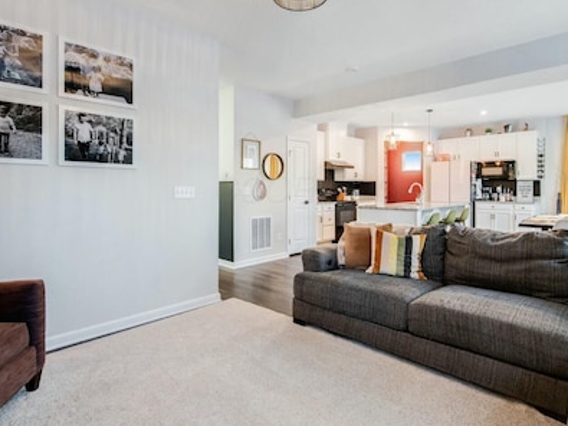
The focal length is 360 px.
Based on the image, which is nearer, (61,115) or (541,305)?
(541,305)

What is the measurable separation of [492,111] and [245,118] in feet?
15.3

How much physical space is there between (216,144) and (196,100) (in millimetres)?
482

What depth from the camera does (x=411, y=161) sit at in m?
8.18

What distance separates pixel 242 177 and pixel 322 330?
2.94m

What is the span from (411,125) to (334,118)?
2.91 meters

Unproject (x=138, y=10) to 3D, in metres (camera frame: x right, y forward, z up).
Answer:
(-1.24, 3.07, 1.76)

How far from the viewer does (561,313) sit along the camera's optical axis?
206cm

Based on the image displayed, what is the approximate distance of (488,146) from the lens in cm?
732

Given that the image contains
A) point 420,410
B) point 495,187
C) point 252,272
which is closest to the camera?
point 420,410

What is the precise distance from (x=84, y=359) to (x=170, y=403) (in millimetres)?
924

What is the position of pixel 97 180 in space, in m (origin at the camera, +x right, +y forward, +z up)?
(-1.50, 3.00, 0.28)

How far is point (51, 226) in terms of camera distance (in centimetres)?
279

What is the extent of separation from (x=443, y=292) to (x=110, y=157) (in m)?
2.79

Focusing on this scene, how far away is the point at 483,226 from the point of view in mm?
7229

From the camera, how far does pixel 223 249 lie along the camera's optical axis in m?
5.59

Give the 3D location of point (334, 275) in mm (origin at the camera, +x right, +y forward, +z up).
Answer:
(432, 2985, -506)

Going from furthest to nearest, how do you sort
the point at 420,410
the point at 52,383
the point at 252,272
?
the point at 252,272 > the point at 52,383 > the point at 420,410

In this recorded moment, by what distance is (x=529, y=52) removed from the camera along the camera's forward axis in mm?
3329

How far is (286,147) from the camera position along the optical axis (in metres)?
5.93

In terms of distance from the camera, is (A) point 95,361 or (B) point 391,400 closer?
(B) point 391,400

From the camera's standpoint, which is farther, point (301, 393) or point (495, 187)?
point (495, 187)

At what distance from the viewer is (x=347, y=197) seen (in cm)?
804
